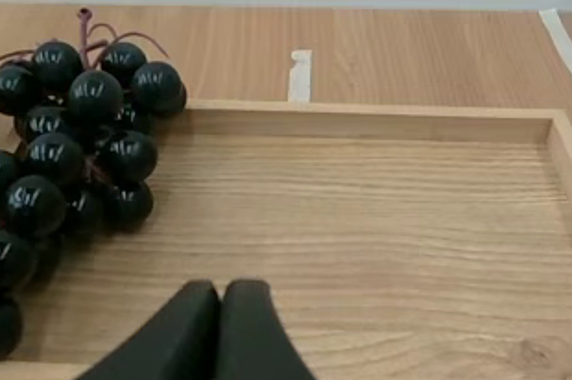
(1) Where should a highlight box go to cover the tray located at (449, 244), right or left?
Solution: right
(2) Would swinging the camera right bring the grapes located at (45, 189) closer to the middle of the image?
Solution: no
